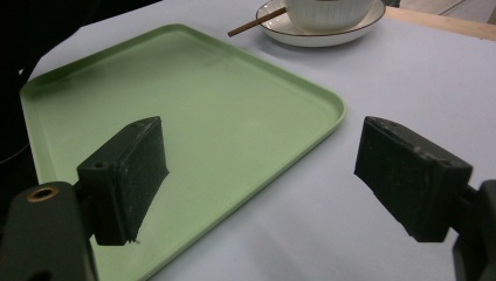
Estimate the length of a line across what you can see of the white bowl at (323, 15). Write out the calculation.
True size ~ 9.9 cm
Edge pixels: (289, 16), (364, 16)
Size in pixels = 364 - 289 = 75 px
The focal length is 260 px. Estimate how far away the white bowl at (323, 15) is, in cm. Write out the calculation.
Distance = focal length * true size / size in pixels = 260 * 9.9 / 75 = 34.3 cm
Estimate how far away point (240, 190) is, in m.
0.205
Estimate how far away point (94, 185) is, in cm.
6.8
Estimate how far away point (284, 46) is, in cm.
37.3
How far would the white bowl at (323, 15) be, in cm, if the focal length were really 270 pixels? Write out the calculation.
Distance = focal length * true size / size in pixels = 270 * 9.9 / 75 = 35.6 cm
